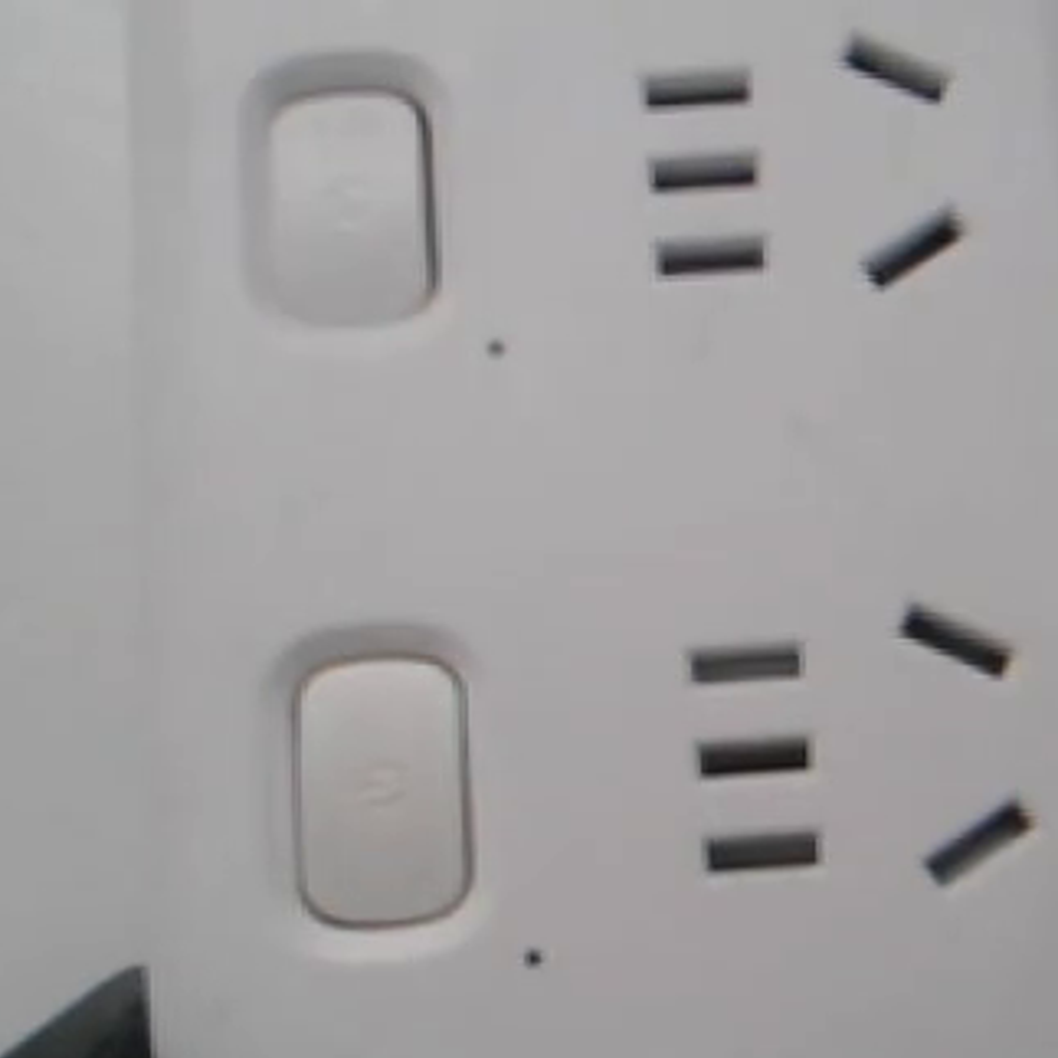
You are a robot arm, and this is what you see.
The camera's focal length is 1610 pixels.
the switch located at [381, 722] est. width ... 10 millimeters
the switch located at [381, 722] longest dimension ... 17 millimeters
distance from camera to the switch located at [381, 722] ... 102 millimeters
